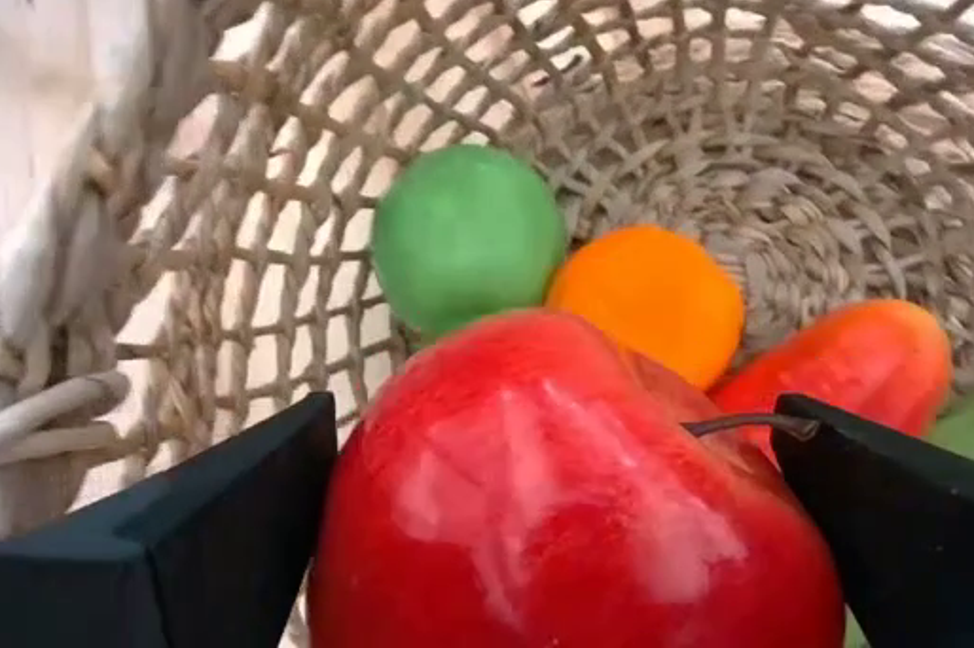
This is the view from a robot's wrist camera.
If the camera were focused on the red apple at pixel (x=559, y=506), would switching to the green apple at pixel (x=467, y=235) mean focusing farther away?
Yes
If the green apple at pixel (x=467, y=235) were moved to exactly where the red apple at pixel (x=559, y=506) is, would it look smaller in the photo?
No
